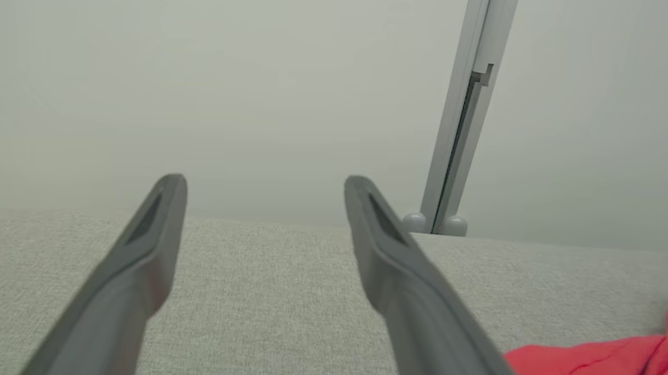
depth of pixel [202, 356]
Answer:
25.4 cm
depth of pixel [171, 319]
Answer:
27.6 cm
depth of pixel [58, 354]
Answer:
5.8 cm
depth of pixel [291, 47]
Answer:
60.4 cm
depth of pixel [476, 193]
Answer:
73.9 cm
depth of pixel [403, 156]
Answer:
69.6 cm
